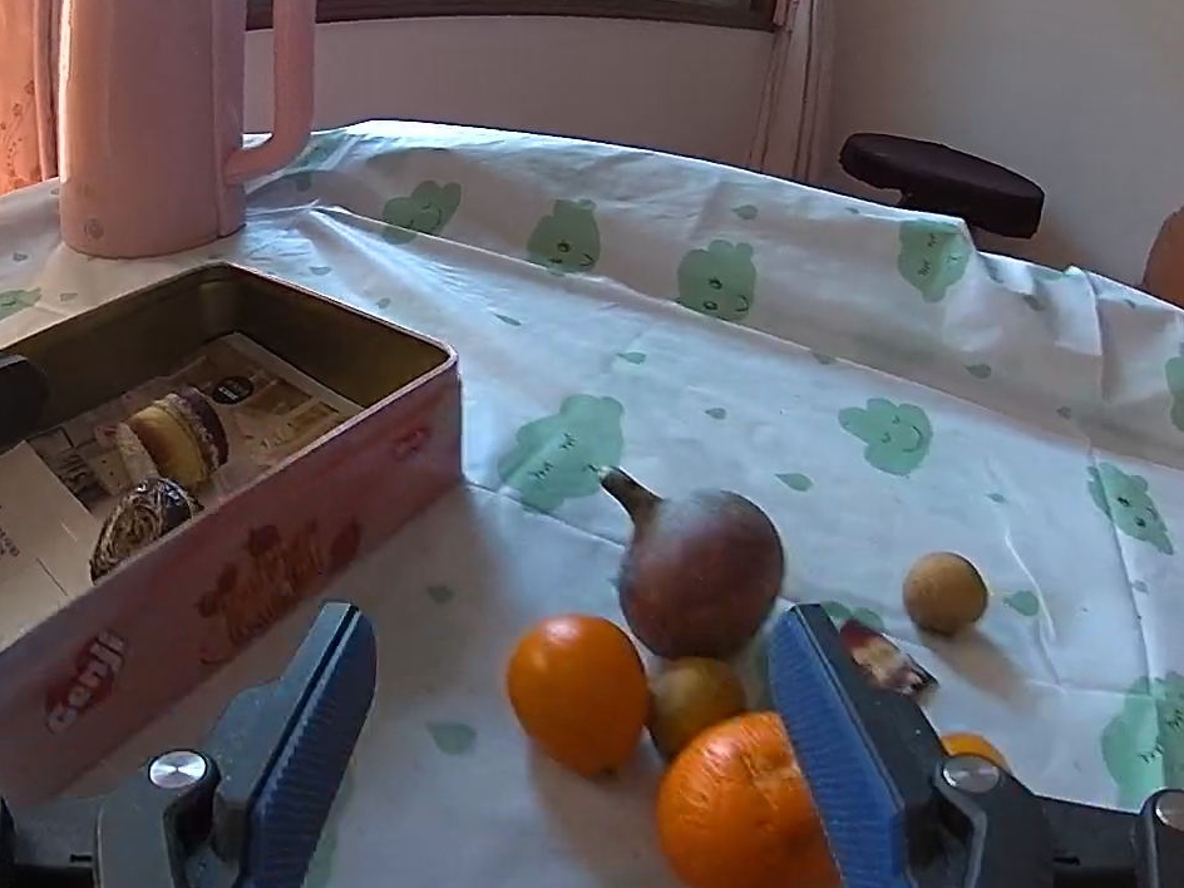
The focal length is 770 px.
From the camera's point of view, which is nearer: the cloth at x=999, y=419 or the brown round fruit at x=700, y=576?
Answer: the brown round fruit
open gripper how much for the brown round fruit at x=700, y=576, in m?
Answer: 0.043 m
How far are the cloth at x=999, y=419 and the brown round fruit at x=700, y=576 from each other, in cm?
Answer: 24.0 cm
